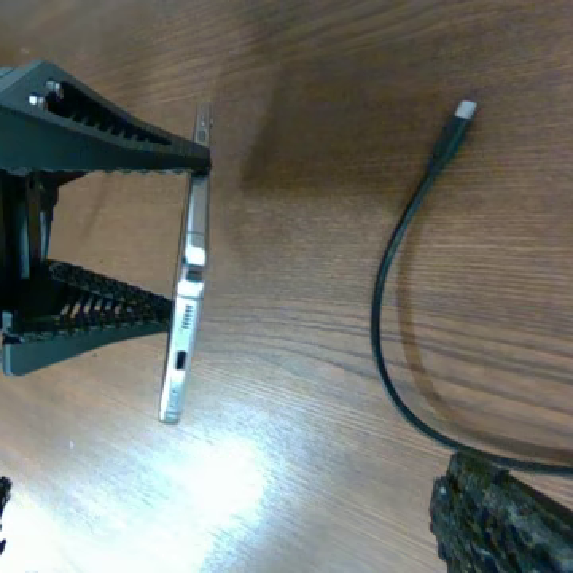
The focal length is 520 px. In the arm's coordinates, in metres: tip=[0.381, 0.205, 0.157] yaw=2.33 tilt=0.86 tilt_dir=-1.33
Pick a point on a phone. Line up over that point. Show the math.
Phone: pixel (188, 279)
Where the gripper would land: (513, 358)
Gap right in the picture ≈ -0.046 m
Gap up in the picture ≈ 0.034 m
Picture right, in the arm's axes = (cos(yaw), sin(yaw)) = (cos(2.33), sin(2.33)) = (-0.688, 0.725)
Picture up, in the arm's axes = (-sin(yaw), cos(yaw)) = (-0.725, -0.688)
Move = gap right × picture right + gap up × picture up = -0.046 × (-0.688, 0.725) + 0.034 × (-0.725, -0.688) = (0.007, -0.057) m
Goal = tip + move = (0.381, 0.205) + (0.007, -0.057) = (0.388, 0.148) m
Distance to move = √(0.007² + (-0.057)²) = 0.057 m
Already lined up (within 0.02 m)? 0.057 ≥ 0.02, so no
